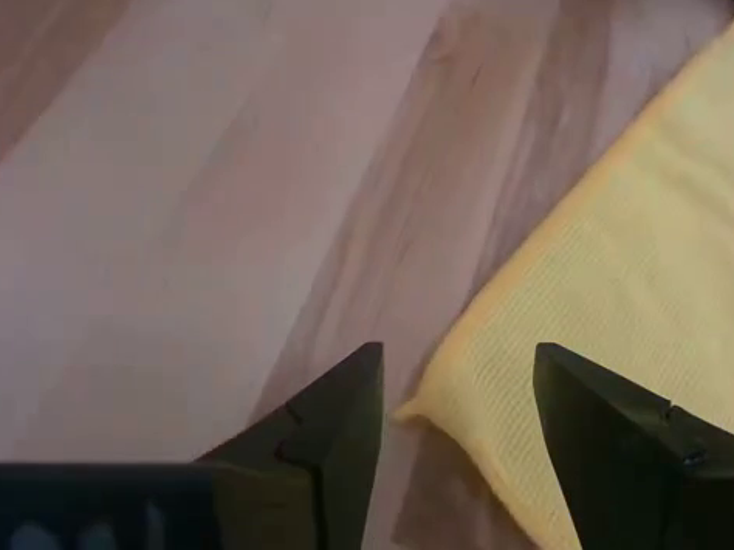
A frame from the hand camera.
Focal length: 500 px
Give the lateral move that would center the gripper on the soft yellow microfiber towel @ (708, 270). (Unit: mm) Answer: Right by 97 millimeters.
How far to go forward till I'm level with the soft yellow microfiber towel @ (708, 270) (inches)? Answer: 2.9 inches.
